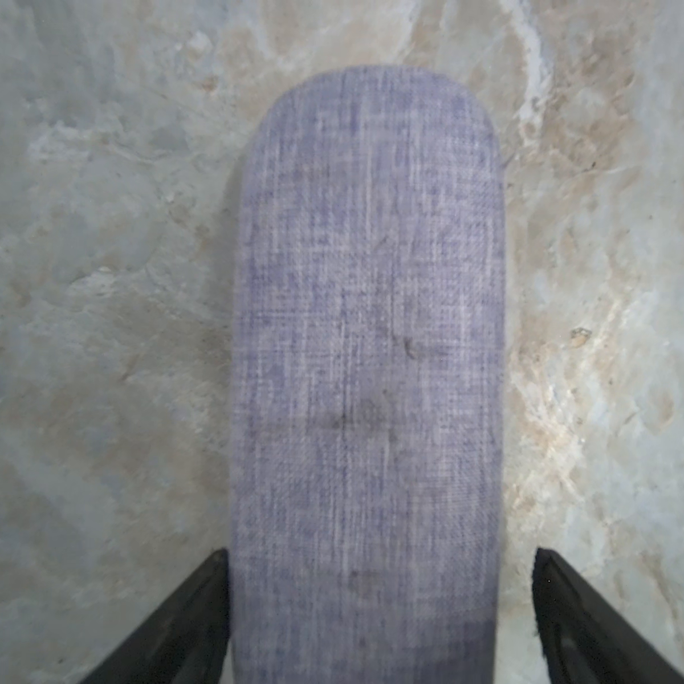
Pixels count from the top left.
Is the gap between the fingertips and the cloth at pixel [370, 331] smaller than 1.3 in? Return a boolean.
false
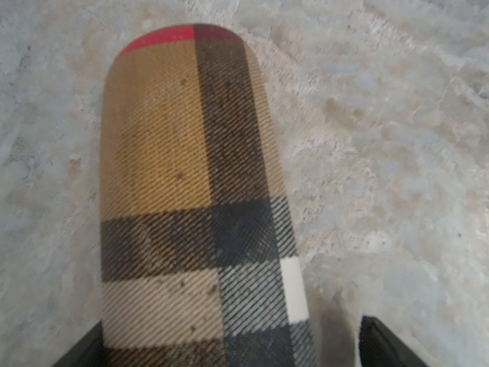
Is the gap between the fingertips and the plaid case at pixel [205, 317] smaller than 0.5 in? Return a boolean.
false
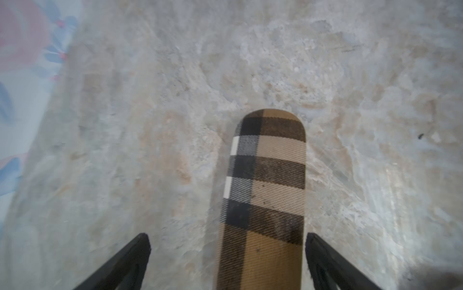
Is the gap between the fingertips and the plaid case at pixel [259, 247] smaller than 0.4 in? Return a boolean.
false
